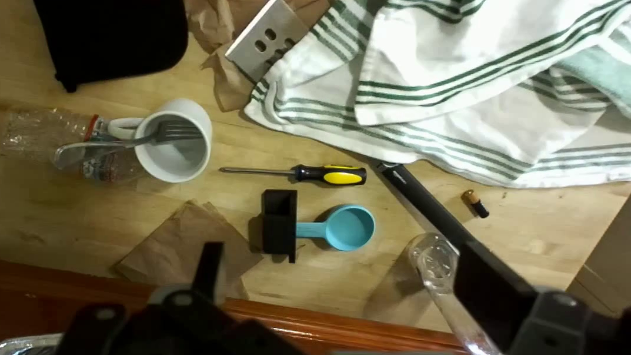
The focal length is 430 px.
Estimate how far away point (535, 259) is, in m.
0.67
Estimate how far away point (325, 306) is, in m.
0.70
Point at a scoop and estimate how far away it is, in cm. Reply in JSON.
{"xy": [347, 228], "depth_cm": 61.7}
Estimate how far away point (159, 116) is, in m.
0.47
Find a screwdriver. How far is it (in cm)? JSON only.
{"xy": [334, 174], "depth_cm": 56.9}
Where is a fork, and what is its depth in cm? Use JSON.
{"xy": [177, 130], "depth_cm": 52.4}
